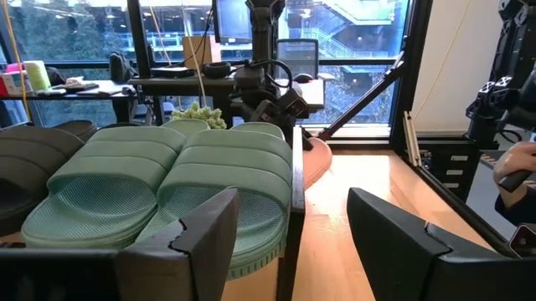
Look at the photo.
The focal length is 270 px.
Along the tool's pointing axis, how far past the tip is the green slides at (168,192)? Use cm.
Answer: 8.6
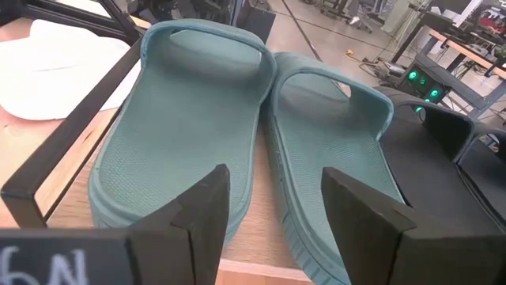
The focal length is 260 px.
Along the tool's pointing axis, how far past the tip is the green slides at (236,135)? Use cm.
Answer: 7.2
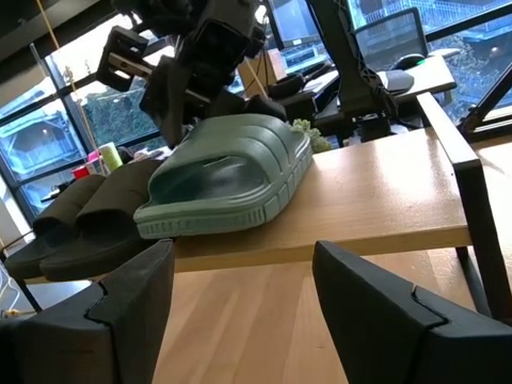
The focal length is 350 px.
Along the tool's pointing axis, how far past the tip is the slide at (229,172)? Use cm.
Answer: 14.2
